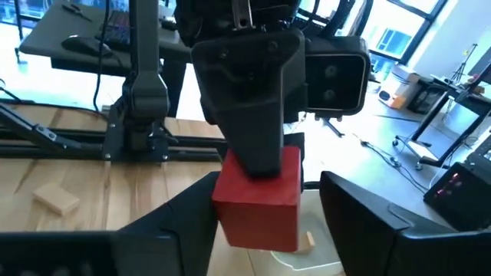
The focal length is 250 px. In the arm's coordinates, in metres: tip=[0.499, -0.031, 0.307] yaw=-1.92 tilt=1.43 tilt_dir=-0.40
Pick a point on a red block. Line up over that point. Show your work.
Red block: at (257, 197)
Where the gripper would land: (274, 181)
Error right in the picture: about -0.010 m
Error up in the picture: about -0.016 m
Picture right, in the arm's axes = (cos(yaw), sin(yaw)) = (cos(-1.92), sin(-1.92)) = (-0.342, -0.940)
Picture up, in the arm's axes = (-sin(yaw), cos(yaw)) = (0.940, -0.342)
Move = error right * picture right + error up * picture up = -0.010 * (-0.342, -0.940) + (-0.016) * (0.940, -0.342) = (-0.012, 0.015) m
Target = tip + move = (0.499, -0.031) + (-0.012, 0.015) = (0.487, -0.016) m
Length of the move = sqrt((-0.012)^2 + 0.015^2) = 0.019 m
Lined up to begin with (within 0.02 m)? 0.019 < 0.02, so yes
